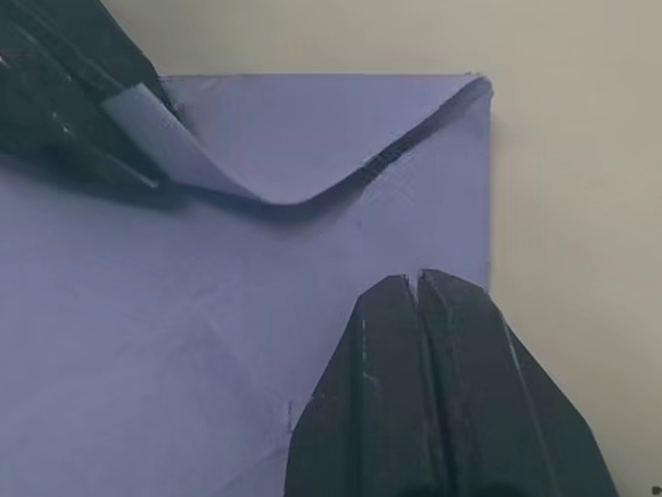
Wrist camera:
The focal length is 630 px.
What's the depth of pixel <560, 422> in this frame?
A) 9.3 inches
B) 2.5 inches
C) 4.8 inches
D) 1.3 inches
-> B
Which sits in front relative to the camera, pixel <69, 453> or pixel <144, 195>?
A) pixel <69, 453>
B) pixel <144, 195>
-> A
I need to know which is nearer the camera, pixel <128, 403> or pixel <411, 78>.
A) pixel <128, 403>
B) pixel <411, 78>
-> A
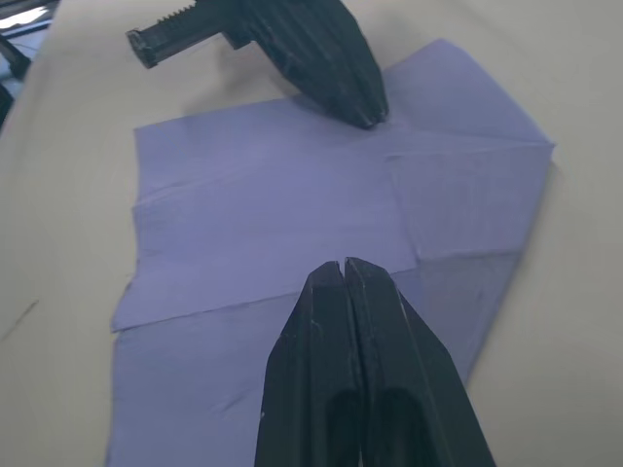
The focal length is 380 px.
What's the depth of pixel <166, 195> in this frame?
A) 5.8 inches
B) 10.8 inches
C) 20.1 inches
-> A
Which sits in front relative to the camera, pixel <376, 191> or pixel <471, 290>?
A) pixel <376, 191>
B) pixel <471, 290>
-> B
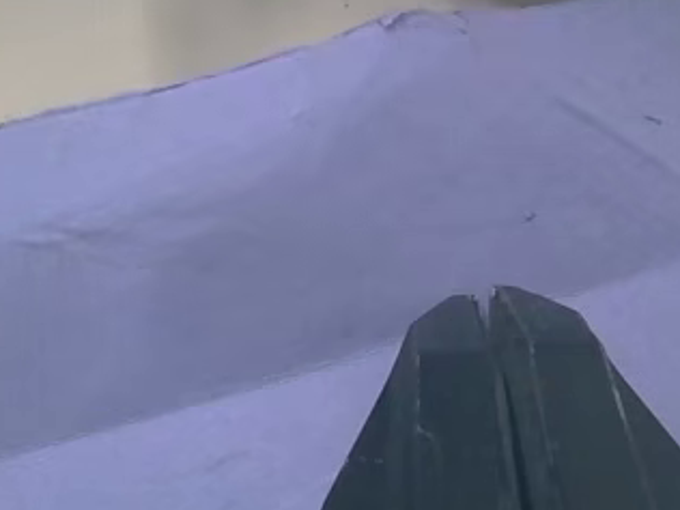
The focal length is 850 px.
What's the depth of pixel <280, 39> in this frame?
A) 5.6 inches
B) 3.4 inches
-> A
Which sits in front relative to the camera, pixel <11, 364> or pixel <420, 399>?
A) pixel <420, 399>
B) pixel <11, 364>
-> A
